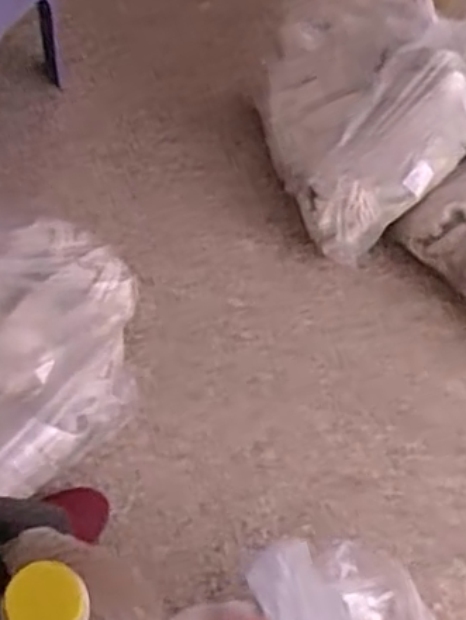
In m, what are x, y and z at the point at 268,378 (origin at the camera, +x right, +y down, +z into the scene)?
(0.051, 0.103, 1.226)

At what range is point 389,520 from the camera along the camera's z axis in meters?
1.125

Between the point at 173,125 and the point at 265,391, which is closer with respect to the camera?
the point at 265,391

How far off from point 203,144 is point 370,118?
31.3cm

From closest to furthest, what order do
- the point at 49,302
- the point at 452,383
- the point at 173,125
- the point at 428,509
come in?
the point at 49,302
the point at 428,509
the point at 452,383
the point at 173,125

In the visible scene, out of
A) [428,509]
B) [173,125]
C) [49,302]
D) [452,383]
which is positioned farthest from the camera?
[173,125]

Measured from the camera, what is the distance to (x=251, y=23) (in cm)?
198.0

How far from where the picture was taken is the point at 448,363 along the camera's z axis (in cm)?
129.7

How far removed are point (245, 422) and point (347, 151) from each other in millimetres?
483

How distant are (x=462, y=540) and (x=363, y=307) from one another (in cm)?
39.4

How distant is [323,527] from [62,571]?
58.3 centimetres

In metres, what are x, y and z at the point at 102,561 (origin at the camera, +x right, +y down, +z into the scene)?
(-0.110, 0.212, 0.678)

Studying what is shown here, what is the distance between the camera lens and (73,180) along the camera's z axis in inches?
56.12

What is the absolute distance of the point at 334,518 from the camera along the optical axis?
3.649ft

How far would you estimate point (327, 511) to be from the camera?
1.115 m

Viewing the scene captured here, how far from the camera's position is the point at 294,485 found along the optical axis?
1.126 meters

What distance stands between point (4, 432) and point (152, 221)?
0.597 m

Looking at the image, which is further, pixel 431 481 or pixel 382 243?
pixel 382 243

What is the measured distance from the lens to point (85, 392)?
1002mm

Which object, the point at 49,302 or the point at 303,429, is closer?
the point at 49,302

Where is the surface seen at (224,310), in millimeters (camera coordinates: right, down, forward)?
(-15, 0, 1296)

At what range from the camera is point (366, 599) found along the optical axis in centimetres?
87.8

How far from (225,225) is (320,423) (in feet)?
1.301
